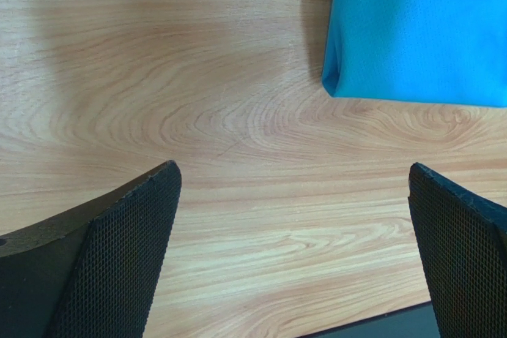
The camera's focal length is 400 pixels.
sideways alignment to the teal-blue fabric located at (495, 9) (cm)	right: 10.5
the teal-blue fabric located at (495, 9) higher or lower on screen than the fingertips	higher
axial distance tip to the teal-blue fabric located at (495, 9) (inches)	3.8
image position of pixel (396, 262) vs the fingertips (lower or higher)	lower
